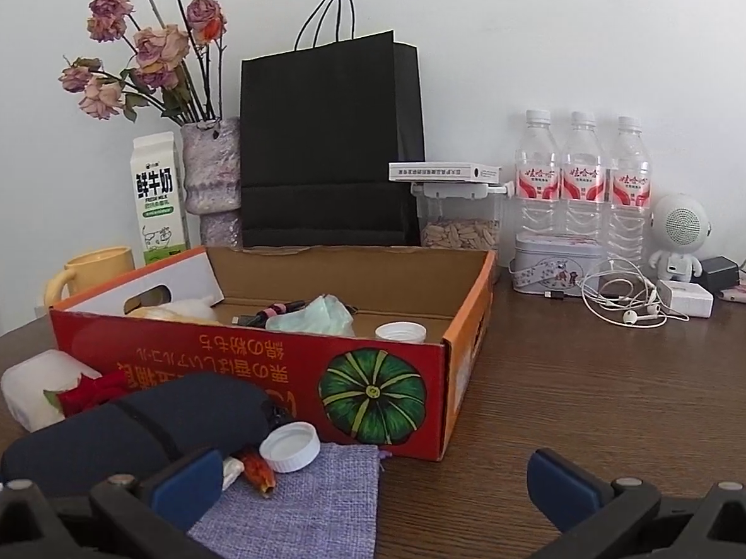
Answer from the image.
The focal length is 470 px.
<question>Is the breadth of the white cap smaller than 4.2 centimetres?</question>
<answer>yes</answer>
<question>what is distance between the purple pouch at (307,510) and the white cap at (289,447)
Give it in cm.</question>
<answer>3.6</answer>
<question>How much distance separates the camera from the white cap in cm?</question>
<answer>22.3</answer>
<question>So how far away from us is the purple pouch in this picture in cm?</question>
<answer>20.0</answer>
